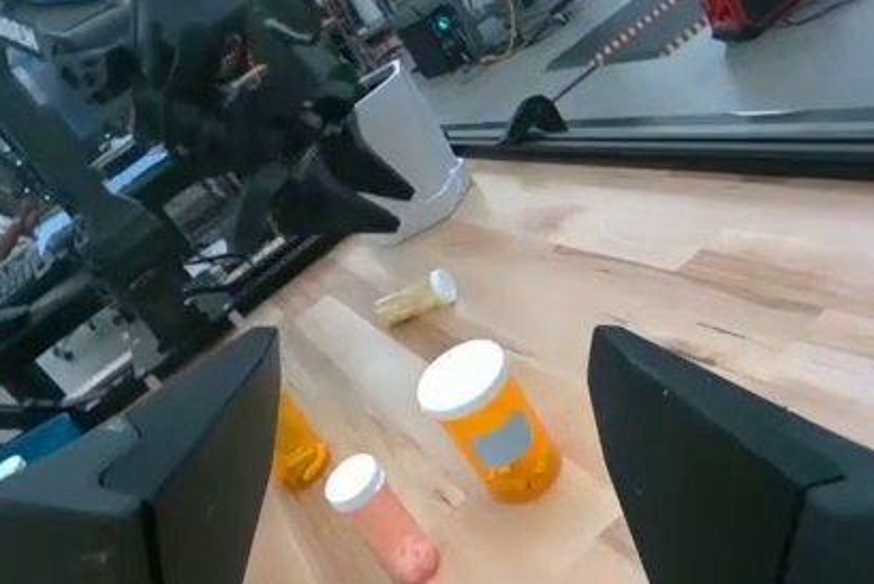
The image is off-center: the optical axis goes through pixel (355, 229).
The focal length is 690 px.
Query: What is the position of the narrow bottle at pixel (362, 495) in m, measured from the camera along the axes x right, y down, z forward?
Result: 0.000, 0.115, 0.297
